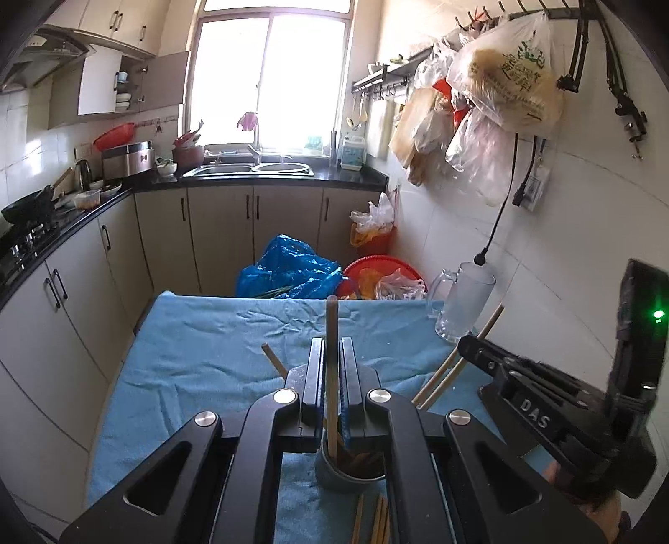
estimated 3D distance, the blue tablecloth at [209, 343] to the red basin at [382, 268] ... 70.6 cm
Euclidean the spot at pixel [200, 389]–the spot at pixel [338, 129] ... 176.2 cm
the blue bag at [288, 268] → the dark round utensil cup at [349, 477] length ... 71.7 cm
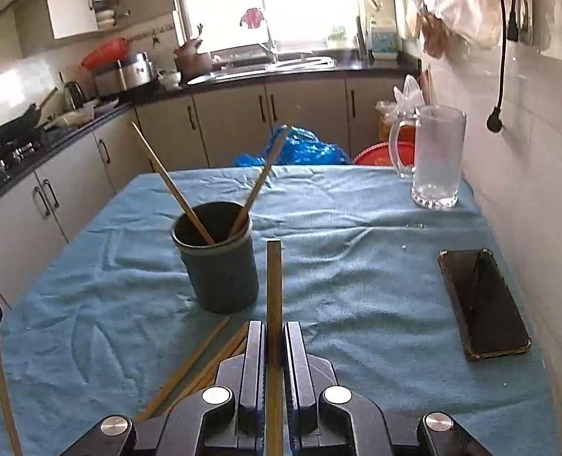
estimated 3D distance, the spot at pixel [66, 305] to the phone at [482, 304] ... 53.2 cm
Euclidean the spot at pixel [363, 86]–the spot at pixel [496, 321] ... 127.8 cm
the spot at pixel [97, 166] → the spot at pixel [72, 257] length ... 101.3 cm
